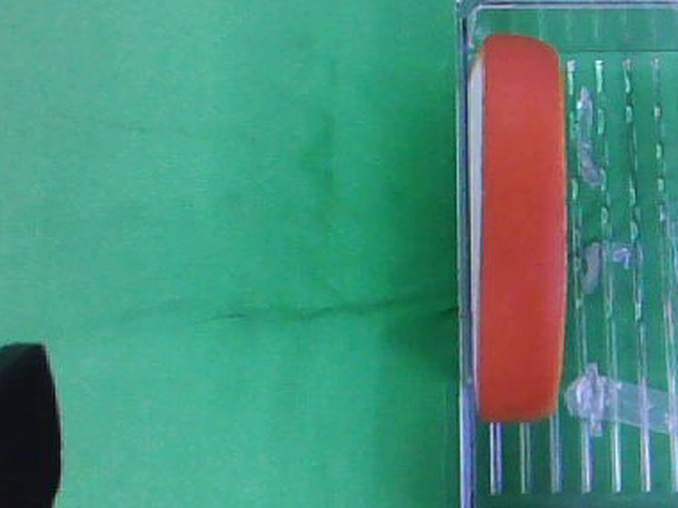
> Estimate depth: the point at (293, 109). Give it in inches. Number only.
13.5
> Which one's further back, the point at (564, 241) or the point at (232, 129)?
point at (232, 129)
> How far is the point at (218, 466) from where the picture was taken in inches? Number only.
13.2
